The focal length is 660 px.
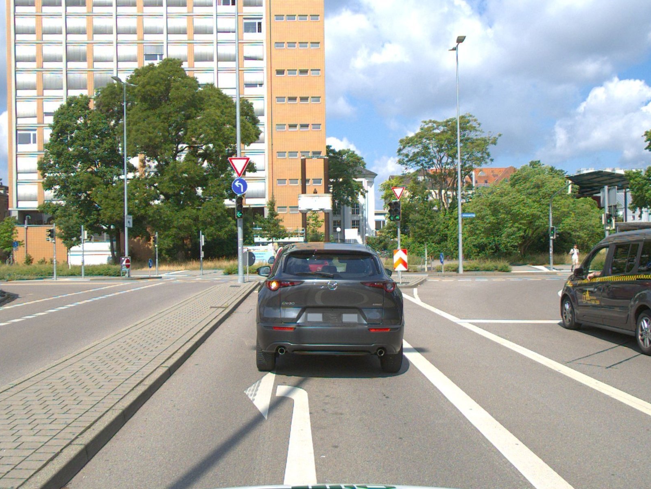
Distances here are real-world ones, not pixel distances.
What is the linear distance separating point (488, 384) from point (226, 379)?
2964mm

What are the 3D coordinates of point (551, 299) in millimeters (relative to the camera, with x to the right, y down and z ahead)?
(6700, 1542, 19642)

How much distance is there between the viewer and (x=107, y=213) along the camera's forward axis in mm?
58759

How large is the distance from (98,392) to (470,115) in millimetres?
78203

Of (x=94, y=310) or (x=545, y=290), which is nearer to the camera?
(x=94, y=310)

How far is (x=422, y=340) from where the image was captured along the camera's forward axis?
35.5ft

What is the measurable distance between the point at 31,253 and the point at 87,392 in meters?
77.4

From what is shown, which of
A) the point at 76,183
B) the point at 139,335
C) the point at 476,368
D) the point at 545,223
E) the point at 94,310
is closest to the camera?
the point at 476,368

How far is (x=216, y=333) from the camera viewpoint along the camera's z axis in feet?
36.5

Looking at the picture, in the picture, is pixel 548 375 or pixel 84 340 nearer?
pixel 548 375

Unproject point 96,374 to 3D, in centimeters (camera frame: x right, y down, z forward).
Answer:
(-245, 133, 698)

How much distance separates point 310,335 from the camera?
720 centimetres

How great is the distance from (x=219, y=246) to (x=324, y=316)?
63485 mm

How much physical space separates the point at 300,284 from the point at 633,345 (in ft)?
20.1

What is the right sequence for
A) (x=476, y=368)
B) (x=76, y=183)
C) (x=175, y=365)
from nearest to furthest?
(x=175, y=365)
(x=476, y=368)
(x=76, y=183)

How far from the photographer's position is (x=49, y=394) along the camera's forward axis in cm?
600

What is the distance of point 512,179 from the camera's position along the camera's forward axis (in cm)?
5722

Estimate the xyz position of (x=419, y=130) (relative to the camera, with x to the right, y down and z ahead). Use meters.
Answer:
(11.17, -12.95, 78.44)

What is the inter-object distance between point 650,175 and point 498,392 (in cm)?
5999

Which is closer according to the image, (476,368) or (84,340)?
(476,368)

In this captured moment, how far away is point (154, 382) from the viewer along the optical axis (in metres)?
6.66

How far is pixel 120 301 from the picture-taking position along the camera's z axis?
18.6 meters

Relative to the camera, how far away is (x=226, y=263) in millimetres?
61402
